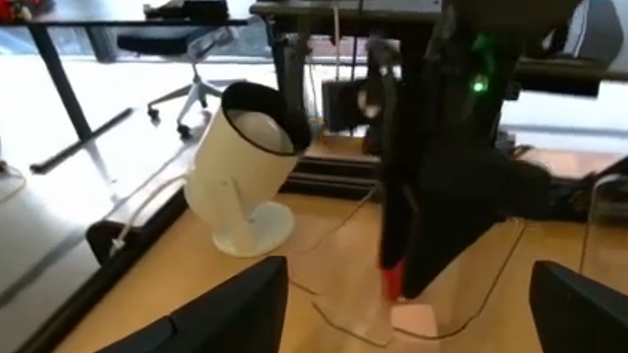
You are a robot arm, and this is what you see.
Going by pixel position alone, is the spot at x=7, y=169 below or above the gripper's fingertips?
Above.
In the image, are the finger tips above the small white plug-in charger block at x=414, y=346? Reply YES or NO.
YES.
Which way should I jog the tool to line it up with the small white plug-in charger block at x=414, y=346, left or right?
Right.
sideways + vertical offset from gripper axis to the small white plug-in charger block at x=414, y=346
Right by 3.9 centimetres and down by 23.7 centimetres.
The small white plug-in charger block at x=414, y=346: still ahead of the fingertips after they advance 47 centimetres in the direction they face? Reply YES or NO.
NO.
